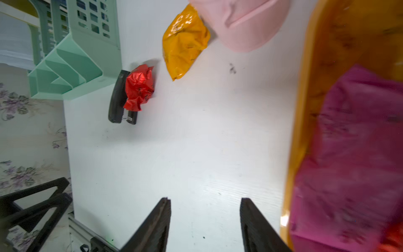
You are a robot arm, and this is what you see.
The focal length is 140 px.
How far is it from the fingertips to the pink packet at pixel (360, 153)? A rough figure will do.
Roughly 11cm.

